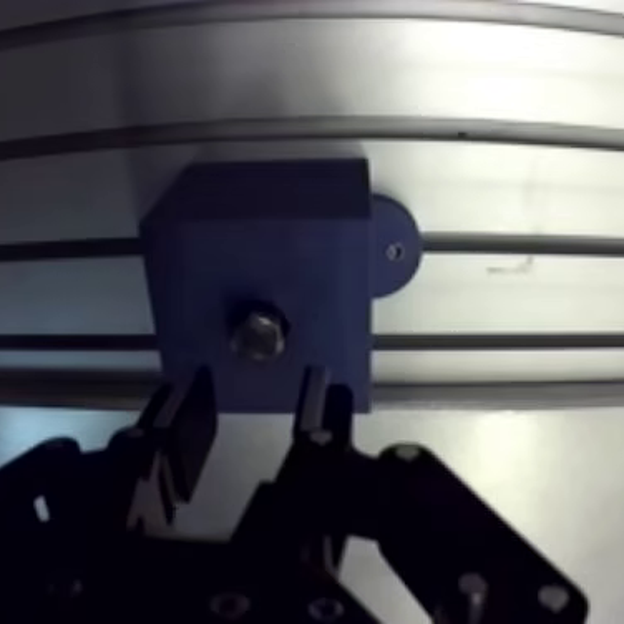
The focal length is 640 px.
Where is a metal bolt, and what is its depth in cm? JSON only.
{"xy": [259, 331], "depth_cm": 20.0}
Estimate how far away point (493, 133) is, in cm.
25.1
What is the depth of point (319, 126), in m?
0.247
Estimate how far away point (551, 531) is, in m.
0.352
